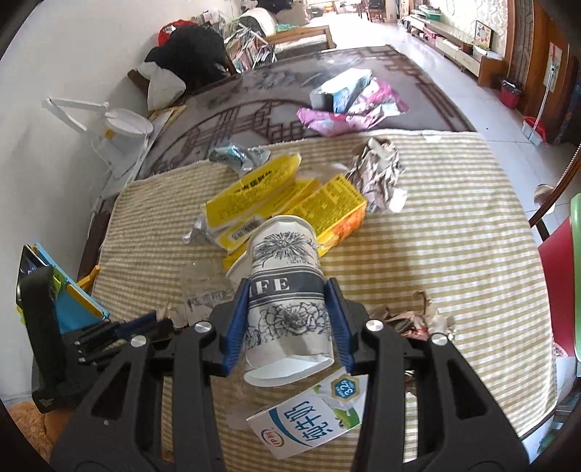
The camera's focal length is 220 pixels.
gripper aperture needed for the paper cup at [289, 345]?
3.7 cm

